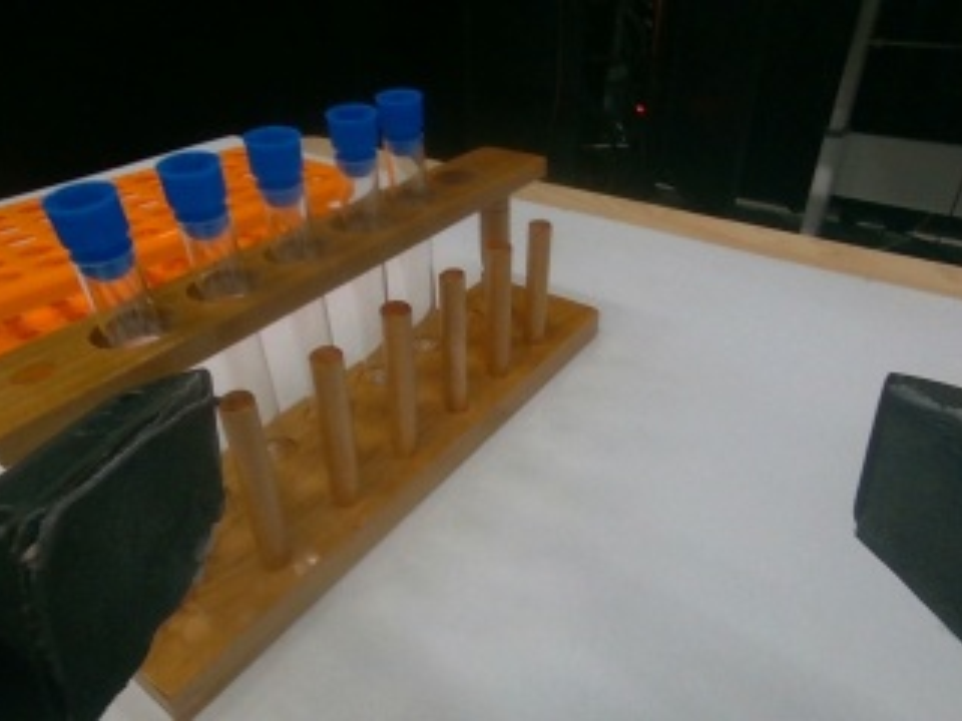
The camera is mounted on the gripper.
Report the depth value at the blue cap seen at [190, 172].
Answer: 17.2 cm
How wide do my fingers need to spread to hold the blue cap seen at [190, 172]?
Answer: 1.5 cm
